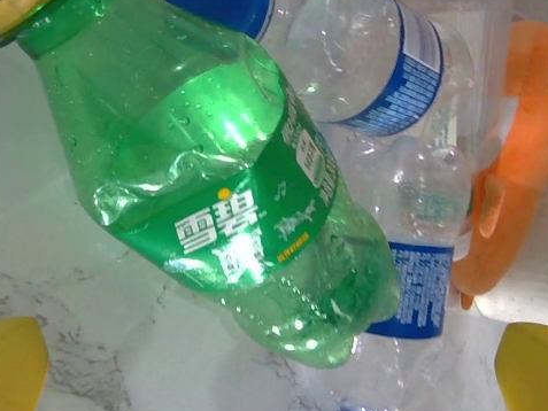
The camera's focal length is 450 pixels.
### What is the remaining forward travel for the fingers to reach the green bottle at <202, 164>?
~2.3 centimeters

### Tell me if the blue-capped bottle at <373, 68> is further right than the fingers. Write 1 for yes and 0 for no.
1

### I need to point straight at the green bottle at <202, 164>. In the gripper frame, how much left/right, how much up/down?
1.5 centimeters left, 3.1 centimeters up

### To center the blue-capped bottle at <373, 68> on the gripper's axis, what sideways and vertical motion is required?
3.5 centimeters right, 3.6 centimeters up

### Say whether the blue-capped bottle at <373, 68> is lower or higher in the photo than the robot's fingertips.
higher

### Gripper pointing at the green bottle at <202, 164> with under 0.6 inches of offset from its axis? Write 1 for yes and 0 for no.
0

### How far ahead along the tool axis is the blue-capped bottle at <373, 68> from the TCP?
~9.4 centimeters

